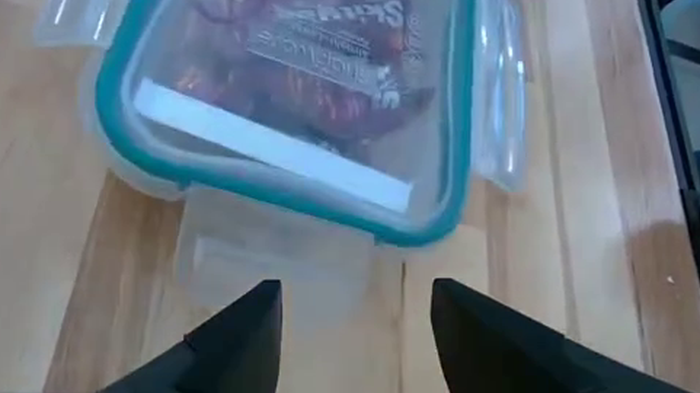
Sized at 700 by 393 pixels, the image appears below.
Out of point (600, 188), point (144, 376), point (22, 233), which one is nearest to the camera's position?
point (144, 376)

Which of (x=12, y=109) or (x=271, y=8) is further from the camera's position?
(x=271, y=8)

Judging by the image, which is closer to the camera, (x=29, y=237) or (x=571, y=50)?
(x=29, y=237)

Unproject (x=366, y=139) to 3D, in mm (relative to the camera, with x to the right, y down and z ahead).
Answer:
(7, -26, 217)

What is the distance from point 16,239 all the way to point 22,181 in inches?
0.95

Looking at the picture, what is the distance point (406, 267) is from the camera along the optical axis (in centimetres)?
21.8

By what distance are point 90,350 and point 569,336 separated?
0.699 feet

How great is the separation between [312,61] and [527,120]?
134mm

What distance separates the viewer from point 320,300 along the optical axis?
0.649ft

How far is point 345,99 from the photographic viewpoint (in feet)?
0.743

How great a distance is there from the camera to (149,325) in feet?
0.561

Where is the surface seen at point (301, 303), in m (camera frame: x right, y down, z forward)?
(-0.020, 0.045, 0.194)

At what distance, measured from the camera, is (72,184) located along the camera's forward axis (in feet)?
0.600

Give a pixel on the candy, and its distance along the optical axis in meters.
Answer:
(316,37), 0.240 meters

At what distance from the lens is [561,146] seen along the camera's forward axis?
0.284 m

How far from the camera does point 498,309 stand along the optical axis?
8.9cm

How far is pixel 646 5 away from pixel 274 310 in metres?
0.403

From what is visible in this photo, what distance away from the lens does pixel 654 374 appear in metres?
0.239
